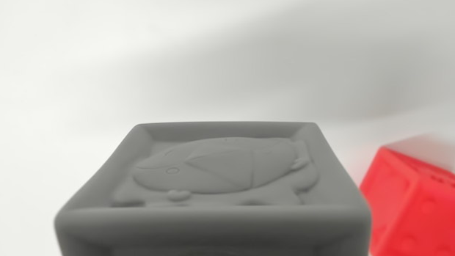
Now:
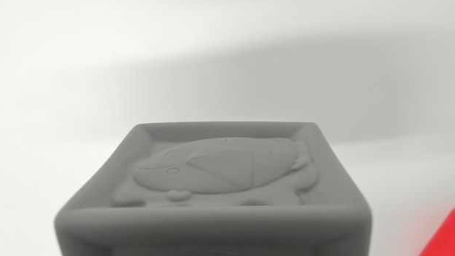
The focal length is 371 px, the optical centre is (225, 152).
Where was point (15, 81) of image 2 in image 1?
out of view
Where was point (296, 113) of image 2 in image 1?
[214, 72]
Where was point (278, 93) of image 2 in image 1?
[194, 54]
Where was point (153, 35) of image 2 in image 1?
[68, 12]
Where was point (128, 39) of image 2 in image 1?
[46, 19]
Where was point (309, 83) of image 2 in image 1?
[221, 41]
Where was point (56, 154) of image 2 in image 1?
out of view
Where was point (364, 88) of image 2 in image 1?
[273, 40]
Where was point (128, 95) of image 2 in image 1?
[55, 72]
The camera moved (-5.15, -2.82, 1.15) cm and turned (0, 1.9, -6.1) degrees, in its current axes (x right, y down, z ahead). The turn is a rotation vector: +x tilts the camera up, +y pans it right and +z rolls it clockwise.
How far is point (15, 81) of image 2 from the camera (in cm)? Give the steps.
Match in image 1: out of view, so can't triangulate
Depth by eye ~ 21.9 cm
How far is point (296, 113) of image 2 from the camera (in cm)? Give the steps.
Match in image 1: (214, 72)
Lens distortion: small
Corrected for the turn = (214, 72) rotated by (0, -1.9, 6.1) degrees = (210, 71)
Disparity in x = 210 - 296 = -86 px
Pixels from centre = 210 - 225 = -15 px
Depth = (focal length * move right - pixels from centre * move ahead) / disparity = (371 * (-5.15) - (-15) * 1.15) / (-86) = (-1910.65 - (-17.25)) / (-86) = -1893.4 / (-86) = 22.0 cm
